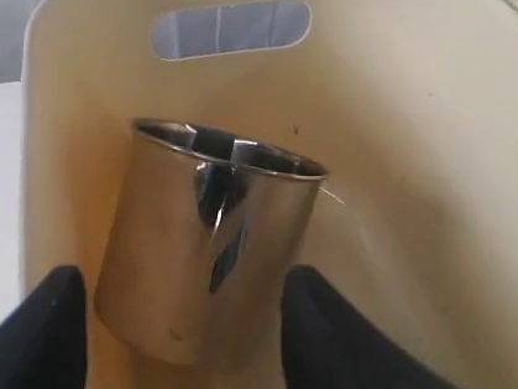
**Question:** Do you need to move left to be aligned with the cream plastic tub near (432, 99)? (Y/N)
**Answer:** N.

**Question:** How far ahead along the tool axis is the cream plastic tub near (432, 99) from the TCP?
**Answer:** Approximately 157 mm.

